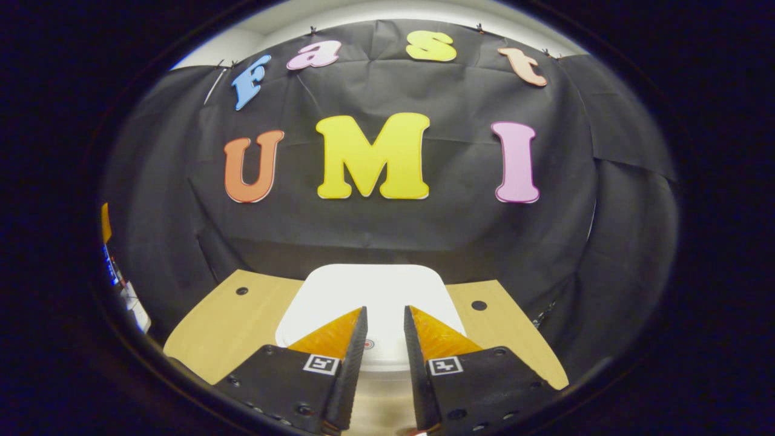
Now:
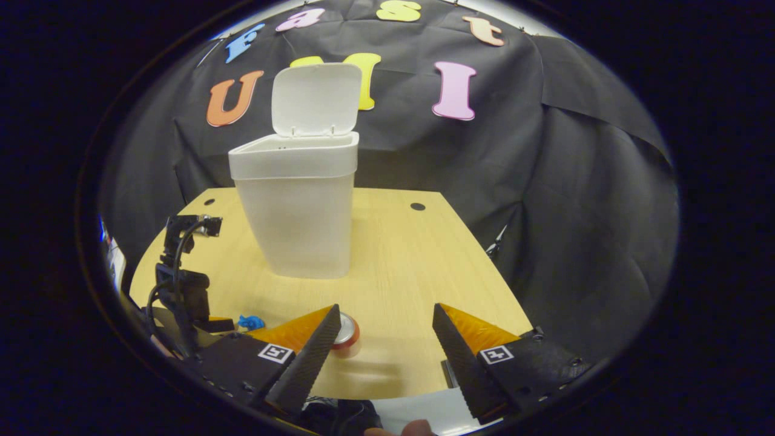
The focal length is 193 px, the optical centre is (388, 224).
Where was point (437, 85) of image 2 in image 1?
[498, 159]
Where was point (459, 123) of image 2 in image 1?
[522, 205]
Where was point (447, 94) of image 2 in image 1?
[510, 170]
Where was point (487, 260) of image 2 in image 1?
[547, 355]
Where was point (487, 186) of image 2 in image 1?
[543, 266]
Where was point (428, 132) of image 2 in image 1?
[491, 223]
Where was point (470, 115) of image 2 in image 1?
[535, 195]
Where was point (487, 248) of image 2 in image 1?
[537, 318]
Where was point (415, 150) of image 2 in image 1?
[476, 243]
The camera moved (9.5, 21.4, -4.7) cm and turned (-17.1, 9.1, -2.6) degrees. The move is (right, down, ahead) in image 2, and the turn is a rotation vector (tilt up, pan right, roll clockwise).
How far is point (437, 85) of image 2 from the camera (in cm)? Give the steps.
In image 1: (498, 159)
Lens distortion: too large to triangulate
Depth by eye: about 49.5 cm
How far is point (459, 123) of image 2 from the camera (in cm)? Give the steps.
In image 1: (522, 205)
Lens distortion: too large to triangulate
Depth by eye: about 58.7 cm
